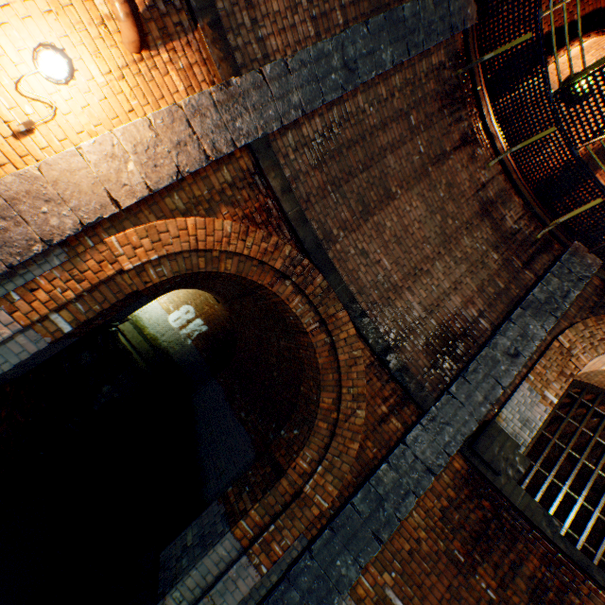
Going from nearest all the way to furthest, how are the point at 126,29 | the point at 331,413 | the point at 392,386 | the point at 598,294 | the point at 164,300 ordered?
the point at 126,29 < the point at 331,413 < the point at 392,386 < the point at 598,294 < the point at 164,300

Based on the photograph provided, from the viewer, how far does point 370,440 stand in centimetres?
467

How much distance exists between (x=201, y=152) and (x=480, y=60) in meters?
5.68

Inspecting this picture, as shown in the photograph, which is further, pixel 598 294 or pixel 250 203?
pixel 598 294

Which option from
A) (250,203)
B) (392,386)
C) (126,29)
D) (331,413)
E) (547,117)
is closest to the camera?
(126,29)

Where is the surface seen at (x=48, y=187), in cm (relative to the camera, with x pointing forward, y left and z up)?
(292, 245, 111)

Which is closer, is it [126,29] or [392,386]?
[126,29]

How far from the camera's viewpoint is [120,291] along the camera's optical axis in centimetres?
365

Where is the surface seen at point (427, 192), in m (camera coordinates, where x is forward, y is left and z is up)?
(5.71, -2.36, 2.08)

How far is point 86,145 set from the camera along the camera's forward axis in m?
2.99

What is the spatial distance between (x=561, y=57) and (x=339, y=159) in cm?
603

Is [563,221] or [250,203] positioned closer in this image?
[250,203]

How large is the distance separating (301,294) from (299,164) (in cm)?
193

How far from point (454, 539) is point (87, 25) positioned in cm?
744

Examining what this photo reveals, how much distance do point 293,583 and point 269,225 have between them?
4714 mm

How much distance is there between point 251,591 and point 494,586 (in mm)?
3239

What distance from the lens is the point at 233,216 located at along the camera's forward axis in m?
4.13

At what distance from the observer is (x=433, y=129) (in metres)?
5.70

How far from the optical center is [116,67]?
10.1 ft

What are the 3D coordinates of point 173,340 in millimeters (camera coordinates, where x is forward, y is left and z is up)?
(17875, 7625, -2262)

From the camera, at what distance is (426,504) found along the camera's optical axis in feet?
14.7

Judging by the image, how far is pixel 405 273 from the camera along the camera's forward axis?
5422 mm

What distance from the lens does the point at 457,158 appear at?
19.7ft
